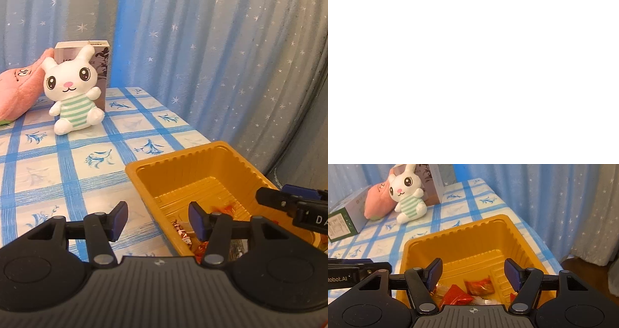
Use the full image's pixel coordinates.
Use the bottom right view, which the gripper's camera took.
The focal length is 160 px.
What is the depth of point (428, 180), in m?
0.516
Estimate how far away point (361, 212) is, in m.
0.554
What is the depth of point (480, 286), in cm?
25.4
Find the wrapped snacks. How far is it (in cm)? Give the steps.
Position in the image: (480, 286)
Endpoints: (466, 289), (492, 285)
Size in pixels = sqrt((492 - 466)**2 + (289 - 285)**2) = 26 px
Physical size ~ 4.4 cm
Depth = focal length * physical size / size in pixels = 160 * 4.4 / 26 = 27.1 cm
